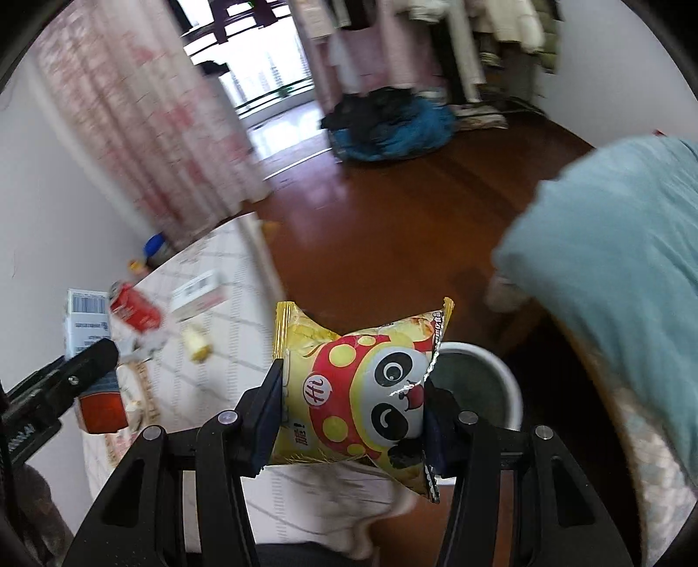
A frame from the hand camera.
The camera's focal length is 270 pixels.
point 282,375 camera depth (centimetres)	10.4
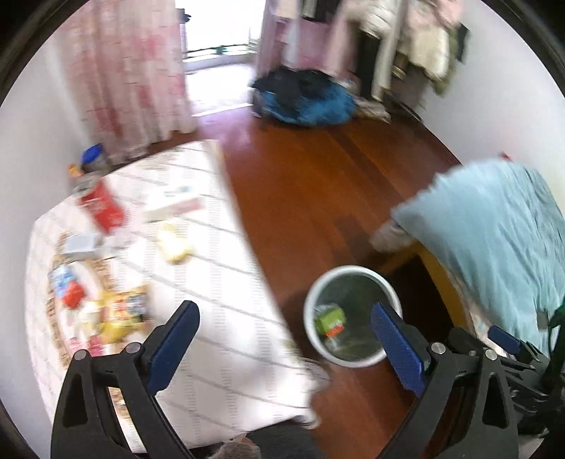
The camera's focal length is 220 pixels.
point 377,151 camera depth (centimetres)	121.9
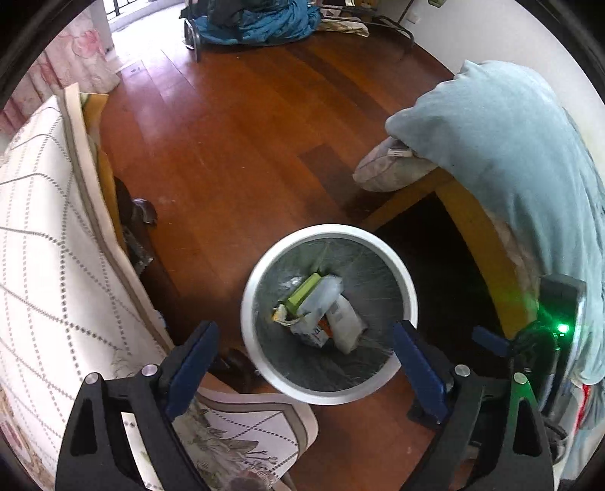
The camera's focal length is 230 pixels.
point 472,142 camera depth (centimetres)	16.5
